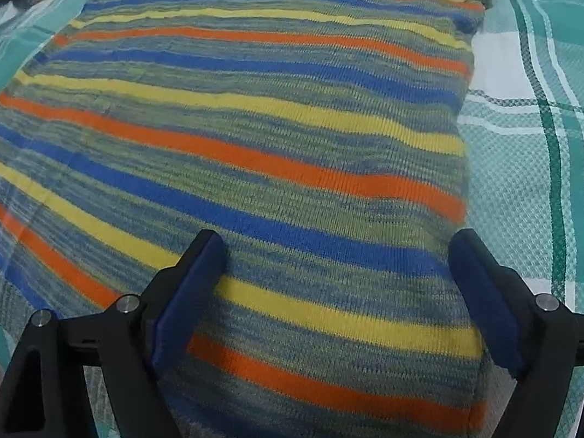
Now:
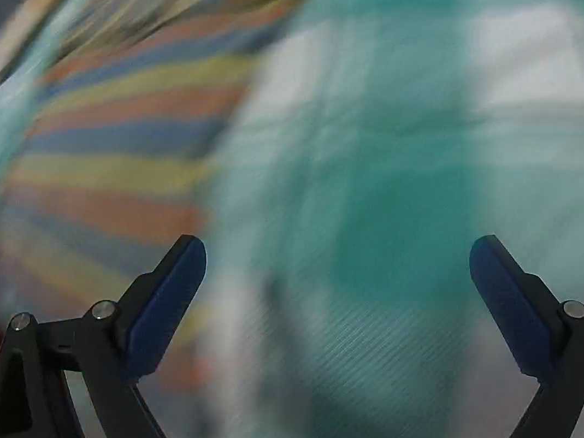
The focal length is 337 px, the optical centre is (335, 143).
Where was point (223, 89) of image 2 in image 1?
[450, 53]
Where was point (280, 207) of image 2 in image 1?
[562, 185]
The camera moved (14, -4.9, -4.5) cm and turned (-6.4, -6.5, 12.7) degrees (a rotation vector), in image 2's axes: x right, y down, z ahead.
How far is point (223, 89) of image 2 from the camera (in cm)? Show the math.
In image 1: (450, 53)
Lens distortion: too large to triangulate
Estimated depth: about 20.4 cm
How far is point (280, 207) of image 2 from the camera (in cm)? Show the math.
In image 1: (562, 185)
Lens distortion: too large to triangulate
Estimated depth: about 15.6 cm
